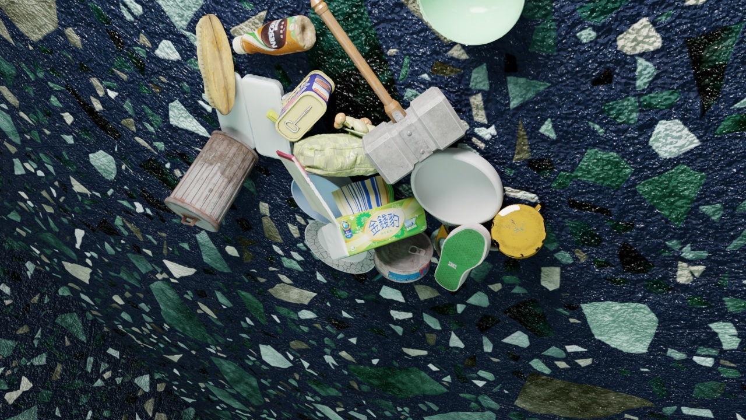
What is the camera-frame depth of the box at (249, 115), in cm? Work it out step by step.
Edges: (259, 76), (259, 154)
Actual size parallel to the image plane ≈ 16.9 cm
Size in the image = 154 - 76 = 78 px
Focal length ≈ 530 px
Depth = focal length * actual size / size in the image = 530 * 16.9 / 78 = 114.8 cm
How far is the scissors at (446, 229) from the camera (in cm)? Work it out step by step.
Edges: (437, 255), (485, 227)
Actual size parallel to the image plane ≈ 11.7 cm
Size in the image = sqrt((485 - 437)^2 + (255 - 227)^2) = 56 px
Depth = focal length * actual size / size in the image = 530 * 11.7 / 56 = 110.7 cm
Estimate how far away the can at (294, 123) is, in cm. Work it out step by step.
Edges: (288, 129), (312, 105)
Actual size parallel to the image plane ≈ 6.8 cm
Size in the image = sqrt((312 - 288)^2 + (129 - 105)^2) = 34 px
Depth = focal length * actual size / size in the image = 530 * 6.8 / 34 = 106.0 cm
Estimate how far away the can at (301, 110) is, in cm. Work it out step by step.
Edges: (329, 77), (278, 132)
Actual size parallel to the image plane ≈ 14.1 cm
Size in the image = sqrt((329 - 278)^2 + (132 - 77)^2) = 75 px
Depth = focal length * actual size / size in the image = 530 * 14.1 / 75 = 99.6 cm
